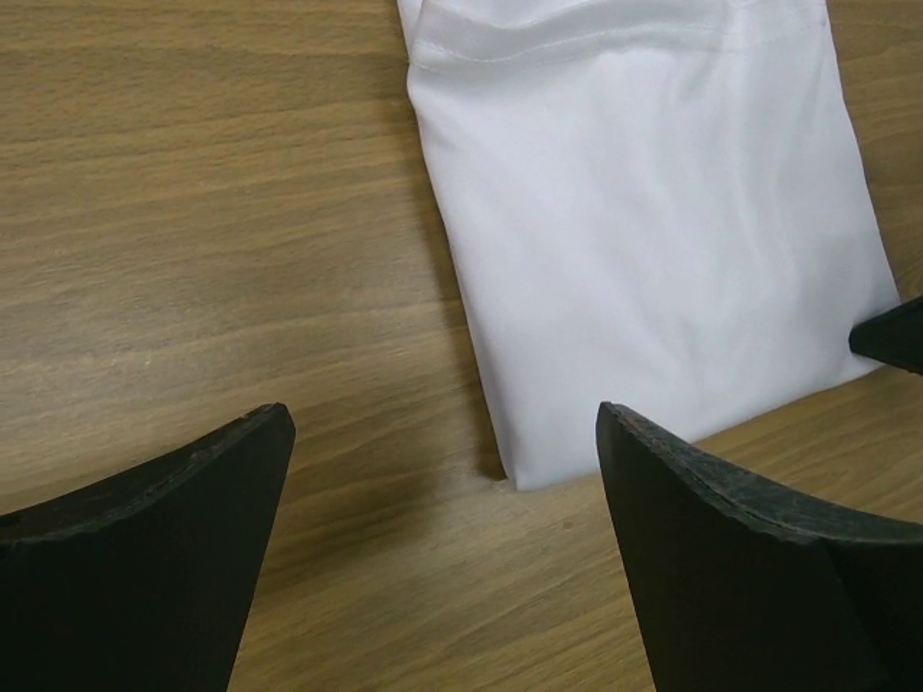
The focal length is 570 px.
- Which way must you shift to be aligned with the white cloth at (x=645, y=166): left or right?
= right
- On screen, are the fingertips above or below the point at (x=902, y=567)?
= above
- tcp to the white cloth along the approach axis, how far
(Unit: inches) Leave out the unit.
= 4.9
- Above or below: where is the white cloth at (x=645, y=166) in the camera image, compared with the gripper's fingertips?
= above
